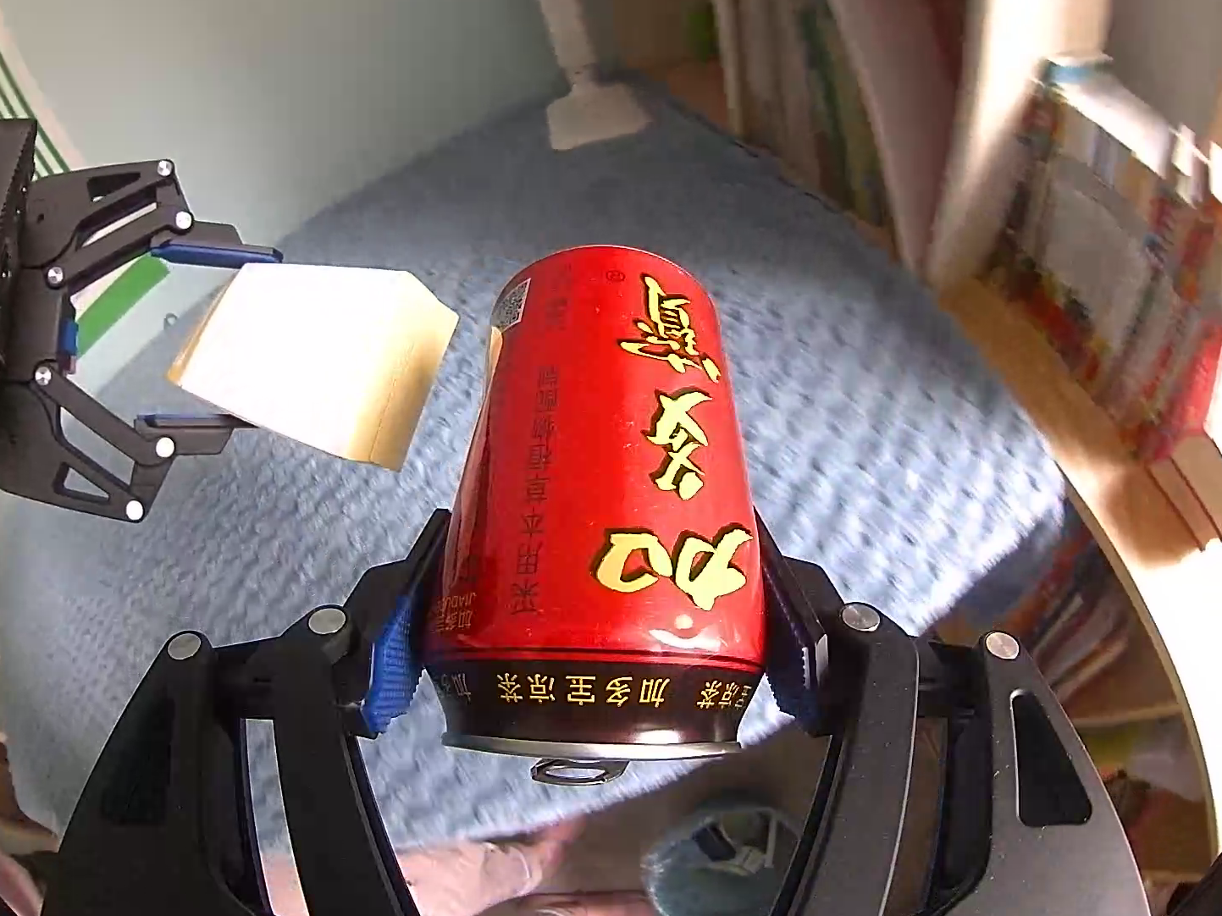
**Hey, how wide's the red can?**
Close to 5.8 centimeters.

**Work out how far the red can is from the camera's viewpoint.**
The red can sits about 8.2 centimeters away.

